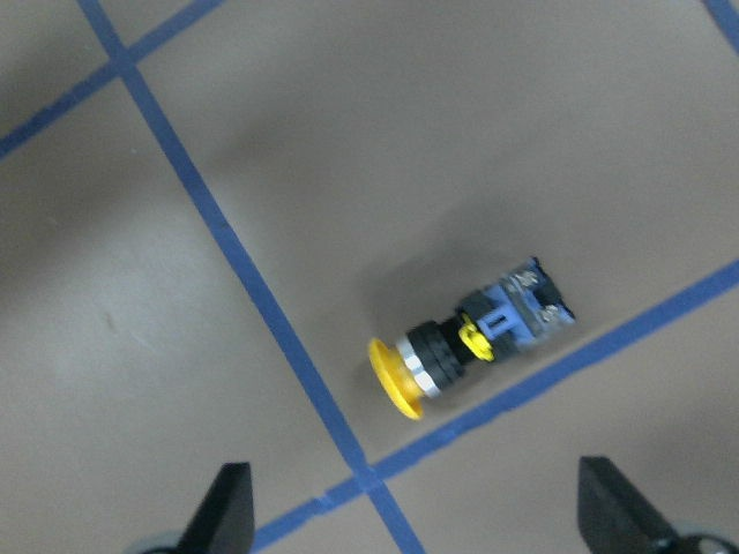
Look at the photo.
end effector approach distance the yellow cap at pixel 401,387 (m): 0.098
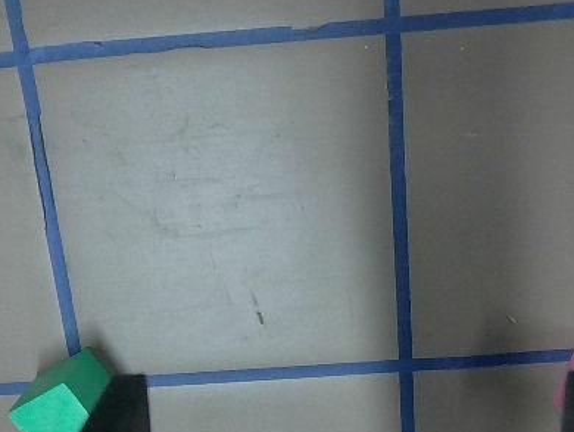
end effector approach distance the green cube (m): 0.266
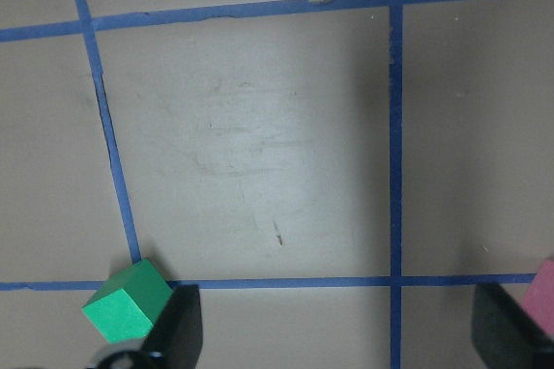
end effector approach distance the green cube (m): 0.198
